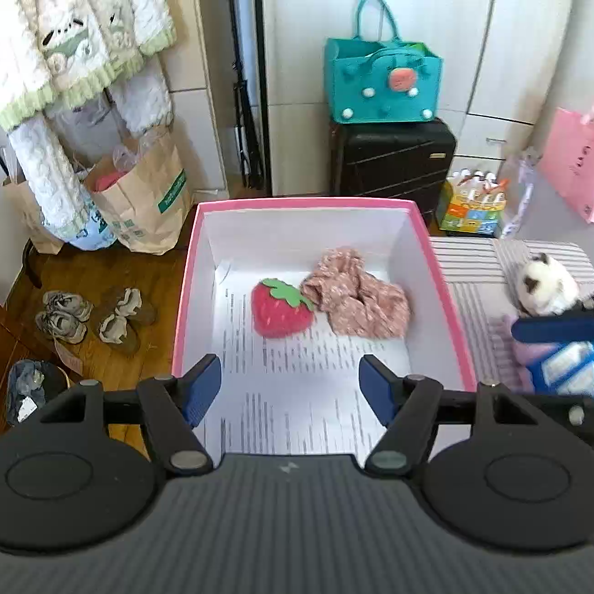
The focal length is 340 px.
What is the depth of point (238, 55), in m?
0.989
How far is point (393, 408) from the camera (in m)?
0.107
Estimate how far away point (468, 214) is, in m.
1.193
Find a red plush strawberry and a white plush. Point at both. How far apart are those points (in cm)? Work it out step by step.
Red plush strawberry: pixel (280, 310), depth: about 32.4 cm
White plush: pixel (547, 289), depth: about 31.2 cm
Gap across the image: about 30.9 cm
Depth gap = 32.4 - 31.2 = 1.2 cm
Straight-line distance = sqrt(gap across the image^2 + depth gap^2) = sqrt(30.9^2 + 1.2^2) = 30.9 cm
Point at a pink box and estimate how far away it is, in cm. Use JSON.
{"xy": [290, 395], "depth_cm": 31.0}
